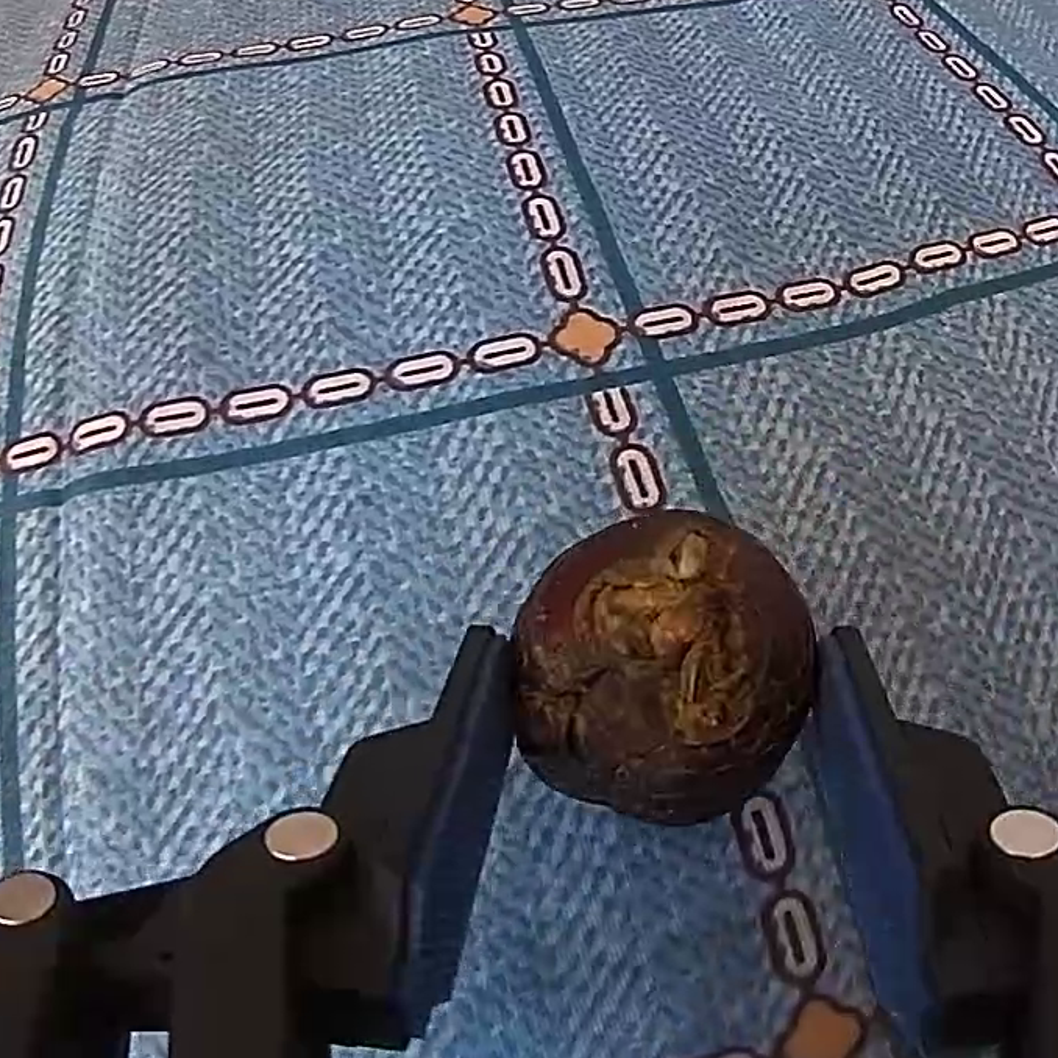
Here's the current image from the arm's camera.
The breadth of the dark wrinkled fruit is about 3.7 centimetres.
